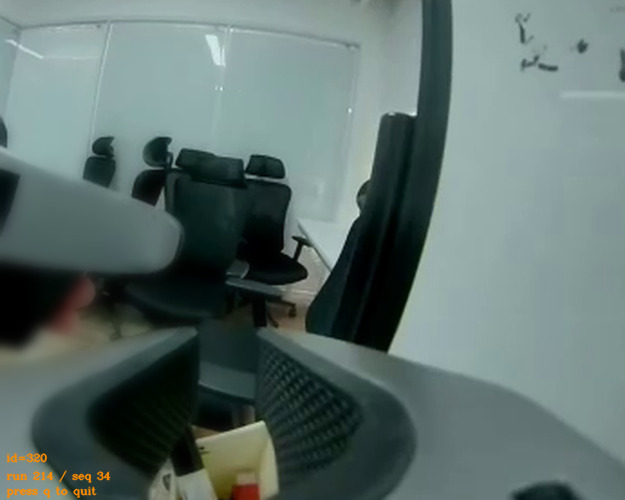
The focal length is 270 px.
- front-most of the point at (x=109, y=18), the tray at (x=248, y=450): tray at (x=248, y=450)
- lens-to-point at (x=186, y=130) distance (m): 1.9
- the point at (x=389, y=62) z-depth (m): 2.1
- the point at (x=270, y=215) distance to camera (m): 2.2
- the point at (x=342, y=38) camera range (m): 2.0
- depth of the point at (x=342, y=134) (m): 2.2
